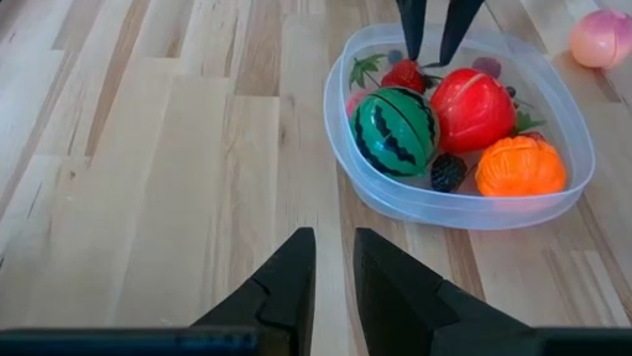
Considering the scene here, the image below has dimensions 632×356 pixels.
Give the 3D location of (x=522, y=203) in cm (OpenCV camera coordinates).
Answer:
(12.4, 1.5, 24.3)

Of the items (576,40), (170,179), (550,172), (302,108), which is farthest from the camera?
(576,40)

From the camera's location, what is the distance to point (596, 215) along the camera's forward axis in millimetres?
291

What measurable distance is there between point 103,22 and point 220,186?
0.730 ft

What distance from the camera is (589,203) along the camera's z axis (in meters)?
0.296

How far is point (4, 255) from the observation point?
23.9 cm

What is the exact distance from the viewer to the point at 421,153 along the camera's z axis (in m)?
0.240

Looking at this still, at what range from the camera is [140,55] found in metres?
0.349

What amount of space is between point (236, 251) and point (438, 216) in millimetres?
131

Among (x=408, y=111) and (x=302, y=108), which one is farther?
(x=302, y=108)

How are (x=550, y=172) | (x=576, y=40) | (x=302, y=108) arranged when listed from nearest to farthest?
(x=550, y=172), (x=302, y=108), (x=576, y=40)

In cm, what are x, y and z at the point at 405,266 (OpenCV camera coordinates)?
(1.8, 1.8, 8.2)

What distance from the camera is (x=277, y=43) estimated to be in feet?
1.224

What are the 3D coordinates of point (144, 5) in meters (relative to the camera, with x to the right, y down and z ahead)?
(-0.171, -0.172, 0.391)

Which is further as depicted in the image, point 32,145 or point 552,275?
point 32,145

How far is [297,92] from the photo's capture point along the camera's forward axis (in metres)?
0.339

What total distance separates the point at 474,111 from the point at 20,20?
1.331 feet

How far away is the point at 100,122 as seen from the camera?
0.303 metres

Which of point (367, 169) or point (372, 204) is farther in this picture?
point (372, 204)

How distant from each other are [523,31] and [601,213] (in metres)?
0.210

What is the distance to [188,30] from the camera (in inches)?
14.72

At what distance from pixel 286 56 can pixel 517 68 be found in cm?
20.3

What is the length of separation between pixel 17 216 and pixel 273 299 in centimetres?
26.6
